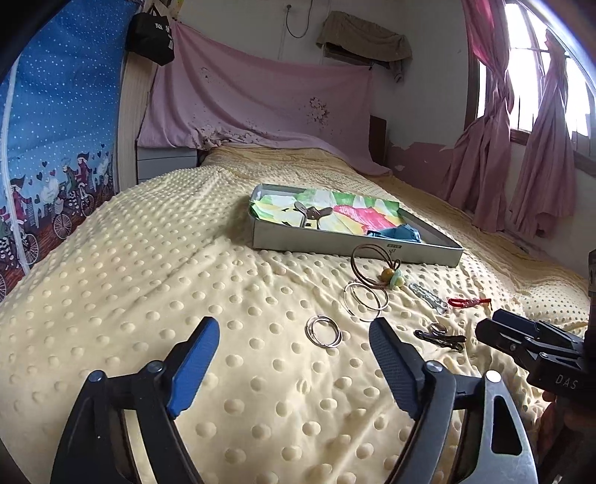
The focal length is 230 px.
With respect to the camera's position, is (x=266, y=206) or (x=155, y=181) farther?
(x=155, y=181)

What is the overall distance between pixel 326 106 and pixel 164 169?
4.255ft

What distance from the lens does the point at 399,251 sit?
29.1 cm

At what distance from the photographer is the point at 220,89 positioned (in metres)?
1.243

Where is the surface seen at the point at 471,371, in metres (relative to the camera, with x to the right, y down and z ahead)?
(0.156, 0.098, 0.140)

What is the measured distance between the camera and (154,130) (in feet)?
3.464

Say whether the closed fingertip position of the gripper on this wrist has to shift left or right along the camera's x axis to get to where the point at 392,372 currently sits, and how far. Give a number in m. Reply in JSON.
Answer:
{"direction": "right", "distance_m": 0.039}

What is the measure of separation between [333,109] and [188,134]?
1.135 m

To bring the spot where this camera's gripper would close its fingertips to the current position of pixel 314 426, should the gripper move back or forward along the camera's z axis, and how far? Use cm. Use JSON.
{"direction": "back", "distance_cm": 2.0}

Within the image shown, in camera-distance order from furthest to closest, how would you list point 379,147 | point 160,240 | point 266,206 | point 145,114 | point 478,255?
point 379,147
point 145,114
point 478,255
point 266,206
point 160,240

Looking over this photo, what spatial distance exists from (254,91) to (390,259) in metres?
1.696

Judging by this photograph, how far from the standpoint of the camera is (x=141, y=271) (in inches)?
7.27

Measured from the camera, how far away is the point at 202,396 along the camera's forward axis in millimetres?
106

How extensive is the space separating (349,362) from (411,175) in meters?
1.762

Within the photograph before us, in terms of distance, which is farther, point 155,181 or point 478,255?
point 478,255

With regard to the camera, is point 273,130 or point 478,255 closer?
point 478,255

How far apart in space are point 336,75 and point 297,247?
6.314 ft

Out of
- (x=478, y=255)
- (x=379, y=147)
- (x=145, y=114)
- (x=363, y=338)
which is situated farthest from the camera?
(x=379, y=147)

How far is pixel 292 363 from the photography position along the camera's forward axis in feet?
0.483

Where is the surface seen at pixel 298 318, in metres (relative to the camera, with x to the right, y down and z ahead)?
(0.003, 0.048, 0.184)

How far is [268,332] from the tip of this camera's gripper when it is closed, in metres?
0.042

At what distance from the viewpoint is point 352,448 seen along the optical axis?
0.317ft

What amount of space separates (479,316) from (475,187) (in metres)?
1.111

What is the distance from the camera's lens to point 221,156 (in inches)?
43.81

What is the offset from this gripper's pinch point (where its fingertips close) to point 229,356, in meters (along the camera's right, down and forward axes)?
(-0.042, 0.028, 0.004)

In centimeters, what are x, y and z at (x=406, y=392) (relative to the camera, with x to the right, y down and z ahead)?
(4.0, 4.7, 6.4)

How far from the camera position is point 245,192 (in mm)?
486
